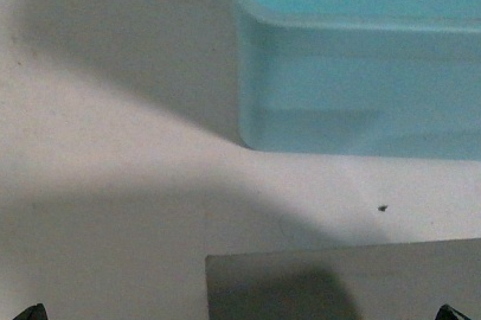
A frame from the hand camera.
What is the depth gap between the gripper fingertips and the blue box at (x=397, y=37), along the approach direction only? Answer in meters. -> Approximately 0.045 meters.
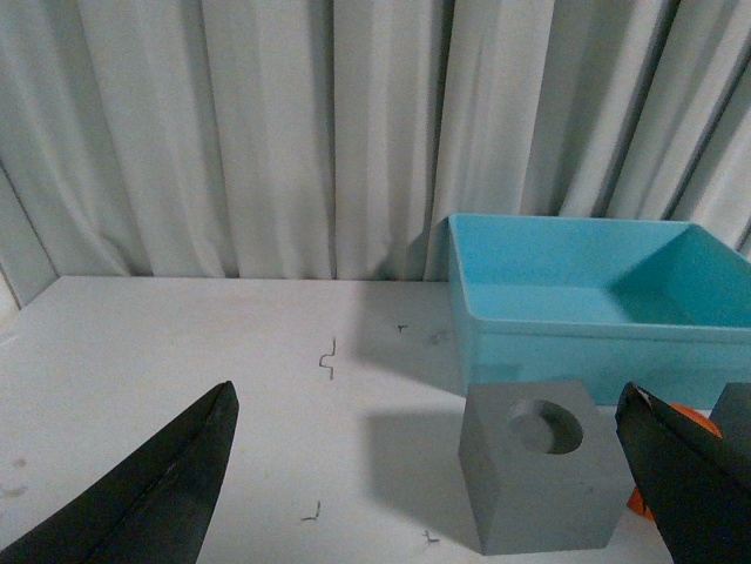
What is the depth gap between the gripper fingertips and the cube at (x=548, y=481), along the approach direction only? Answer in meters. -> Approximately 0.113 meters.
